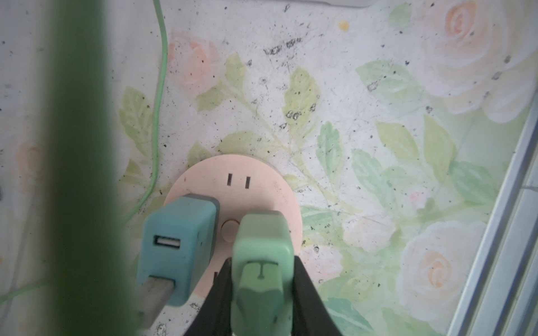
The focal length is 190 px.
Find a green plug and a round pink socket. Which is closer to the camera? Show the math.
Green plug: pixel (263, 244), depth ≈ 7.3 cm
Round pink socket: pixel (241, 171), depth ≈ 13.1 cm
Comparison: 7.3 < 13.1
Closer: green plug
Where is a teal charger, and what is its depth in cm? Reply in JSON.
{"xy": [177, 250], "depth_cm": 8.8}
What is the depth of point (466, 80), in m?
0.157
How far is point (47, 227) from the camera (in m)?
0.162
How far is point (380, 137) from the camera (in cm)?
15.9
